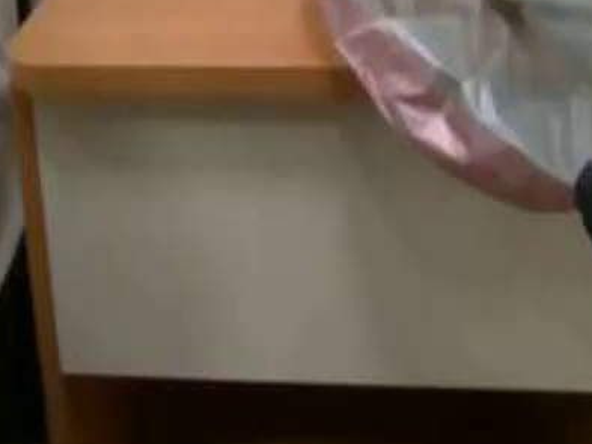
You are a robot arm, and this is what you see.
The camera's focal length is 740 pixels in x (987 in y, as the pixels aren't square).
* **camera-nearest of the surface at 524,425 and the surface at 47,101:** The surface at 47,101.
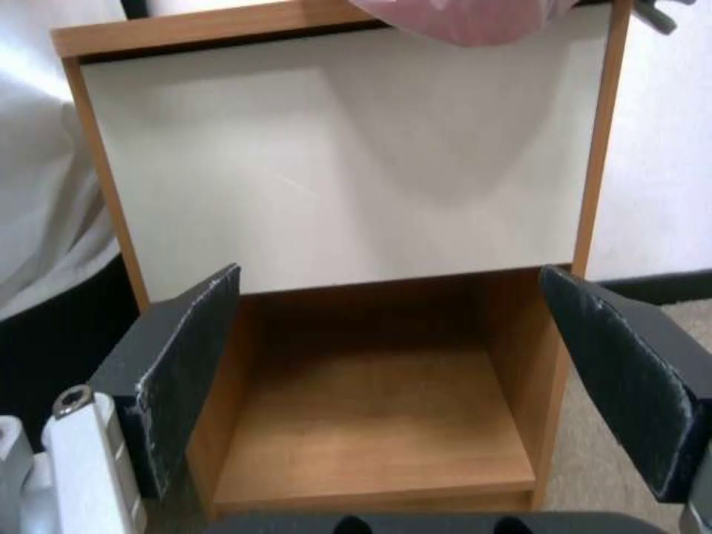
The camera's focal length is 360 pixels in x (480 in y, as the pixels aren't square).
* **camera-nearest of the surface at 190,163 and the surface at 681,256:** The surface at 190,163.
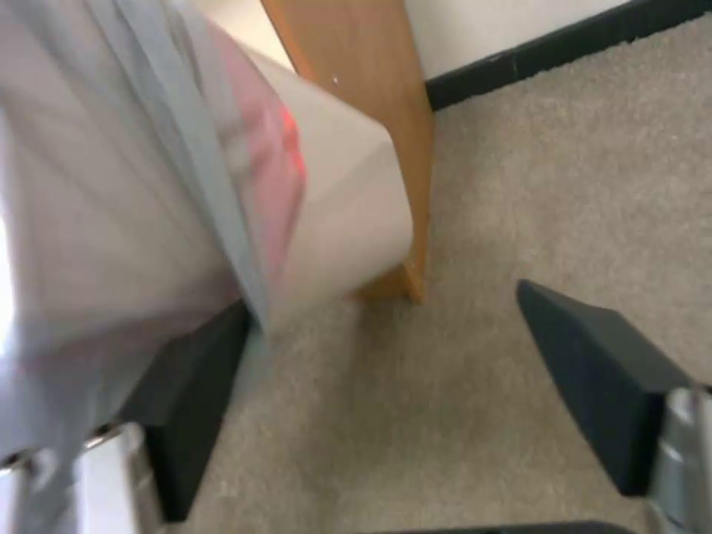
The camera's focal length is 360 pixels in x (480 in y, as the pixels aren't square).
* **camera-nearest of the surface at 463,110 and the surface at 482,350:** The surface at 482,350.
